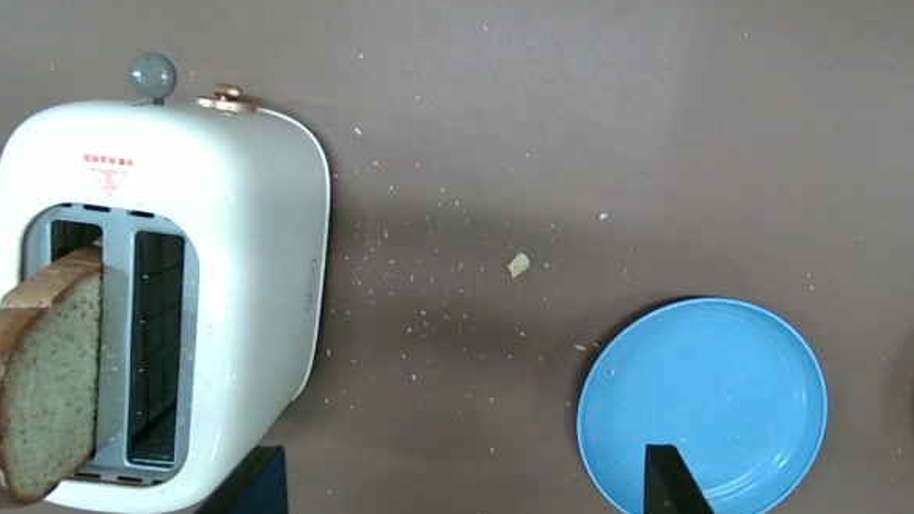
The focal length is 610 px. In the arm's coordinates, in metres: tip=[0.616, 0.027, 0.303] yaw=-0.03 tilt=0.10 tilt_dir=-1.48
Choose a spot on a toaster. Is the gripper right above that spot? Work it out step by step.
Toaster: at (236, 285)
Spot straight below the gripper: (487, 232)
Offset right in the image: about -0.126 m
Offset up in the image: about 0.007 m (measured parallel to the ground, though from here the point appears below the landing spot)
Image right, in the arm's axes = (cos(yaw), sin(yaw)) = (cos(-0.03), sin(-0.03)) = (1.000, -0.030)
Image up, in the arm's axes = (-sin(yaw), cos(yaw)) = (0.030, 1.000)
Move = offset right * image right + offset up * image up = -0.126 * (1.000, -0.030) + 0.007 * (0.030, 1.000) = (-0.126, 0.011) m
Goal = tip + move = (0.616, 0.027) + (-0.126, 0.011) = (0.490, 0.038) m
Distance to move = sqrt((-0.126)^2 + 0.011^2) = 0.126 m
Lined up (within 0.02 m)? 0.126 >= 0.02, so no
